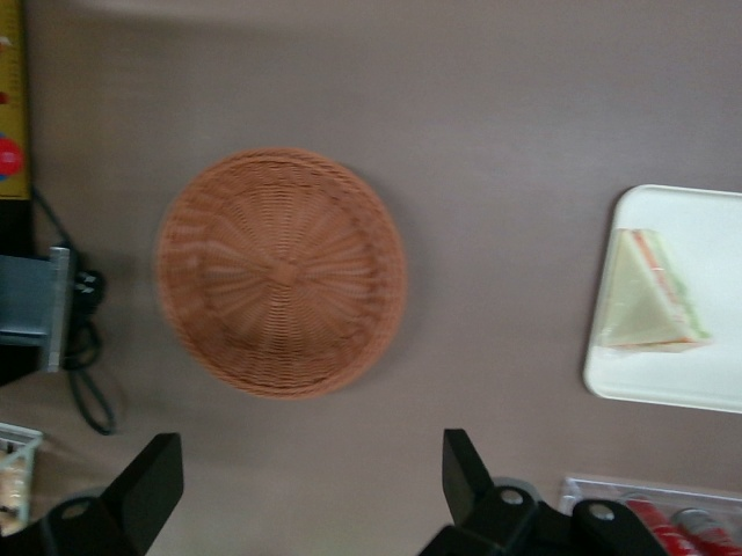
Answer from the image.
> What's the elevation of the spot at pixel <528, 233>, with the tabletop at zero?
0.0 centimetres
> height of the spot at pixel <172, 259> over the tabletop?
4.3 centimetres
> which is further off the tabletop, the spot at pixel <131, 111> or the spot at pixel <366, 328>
The spot at pixel <366, 328>
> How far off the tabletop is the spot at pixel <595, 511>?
46.6 centimetres
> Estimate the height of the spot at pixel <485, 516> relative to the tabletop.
47.1 centimetres
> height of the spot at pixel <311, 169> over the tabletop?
5.3 centimetres
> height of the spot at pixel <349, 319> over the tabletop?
1.6 centimetres
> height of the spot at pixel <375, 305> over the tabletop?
2.6 centimetres
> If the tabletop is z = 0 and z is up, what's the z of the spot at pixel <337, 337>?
1.6 centimetres
